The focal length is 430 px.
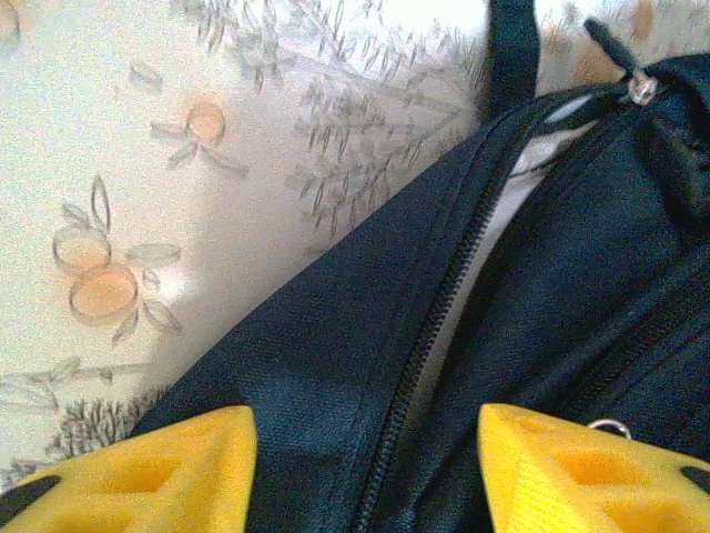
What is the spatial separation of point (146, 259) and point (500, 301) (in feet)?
0.309

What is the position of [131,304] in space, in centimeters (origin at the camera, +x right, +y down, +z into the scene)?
(-5.0, 0.8, 9.4)

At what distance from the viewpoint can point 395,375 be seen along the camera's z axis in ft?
0.351

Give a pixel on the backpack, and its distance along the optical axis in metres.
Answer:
[322, 333], 0.105 metres

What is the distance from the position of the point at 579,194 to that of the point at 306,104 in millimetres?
92

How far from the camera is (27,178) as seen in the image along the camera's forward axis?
7.9cm

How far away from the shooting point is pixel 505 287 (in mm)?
128

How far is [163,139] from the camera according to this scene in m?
0.092

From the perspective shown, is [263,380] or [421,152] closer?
[263,380]

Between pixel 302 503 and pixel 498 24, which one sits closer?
pixel 302 503

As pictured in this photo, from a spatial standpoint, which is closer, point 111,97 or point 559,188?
point 111,97

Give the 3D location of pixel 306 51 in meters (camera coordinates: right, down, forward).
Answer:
(-0.013, -0.054, 0.108)

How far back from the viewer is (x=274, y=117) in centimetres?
10.6

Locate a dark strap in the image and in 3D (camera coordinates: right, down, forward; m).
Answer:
(513,44), at (0.055, -0.079, 0.152)

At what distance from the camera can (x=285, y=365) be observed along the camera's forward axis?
10.1 cm

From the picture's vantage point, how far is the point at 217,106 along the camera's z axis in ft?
0.320

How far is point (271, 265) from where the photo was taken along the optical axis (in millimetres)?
113

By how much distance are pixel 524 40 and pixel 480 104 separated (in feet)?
0.097

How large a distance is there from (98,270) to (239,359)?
35 mm
